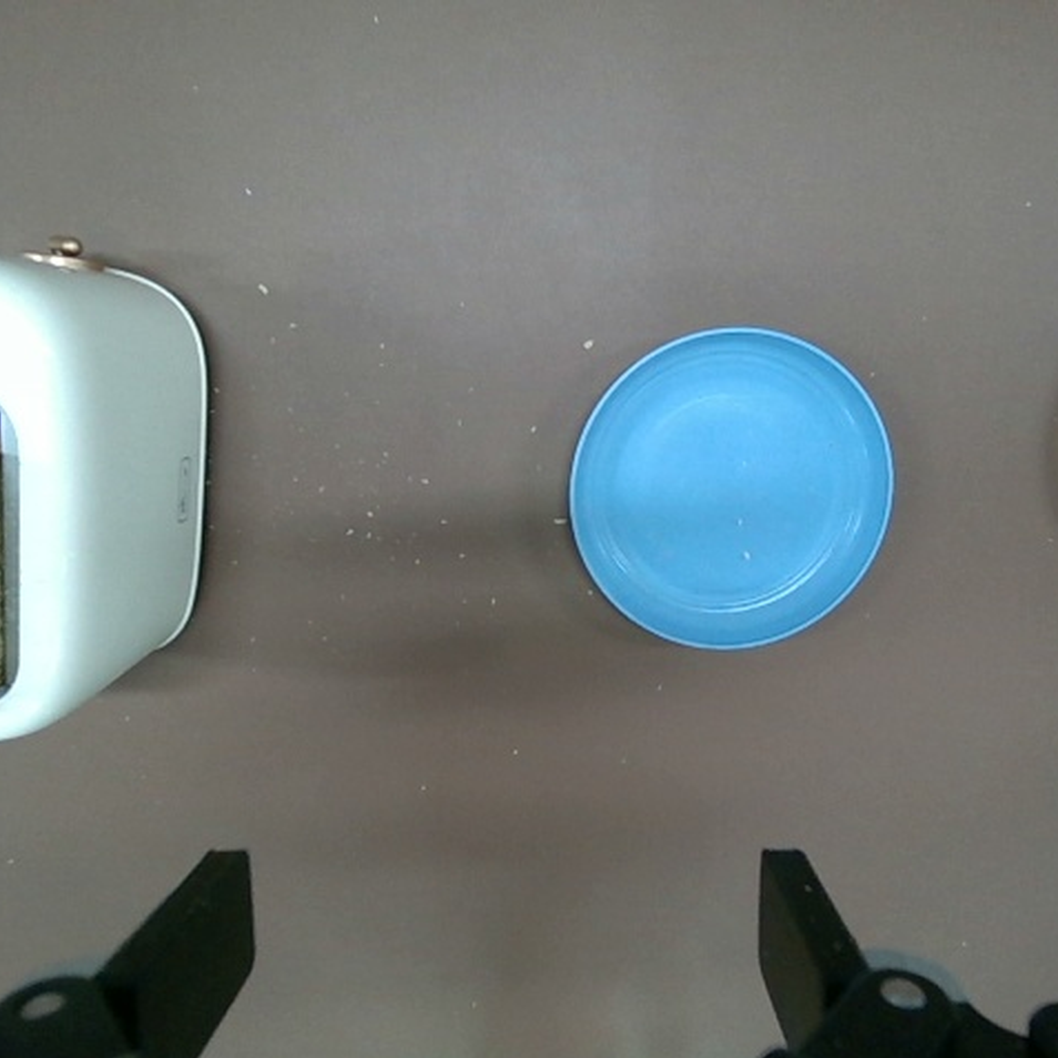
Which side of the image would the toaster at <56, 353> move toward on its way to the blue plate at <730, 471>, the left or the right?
Right
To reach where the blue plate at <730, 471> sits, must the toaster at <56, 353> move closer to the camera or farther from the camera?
Farther
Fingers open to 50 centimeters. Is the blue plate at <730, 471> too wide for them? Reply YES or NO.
NO
